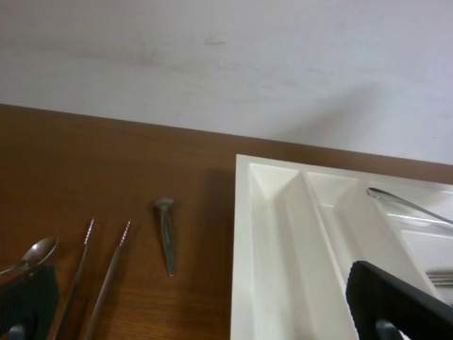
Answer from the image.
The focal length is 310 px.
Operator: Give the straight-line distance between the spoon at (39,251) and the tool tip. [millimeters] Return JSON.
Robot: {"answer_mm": 271}
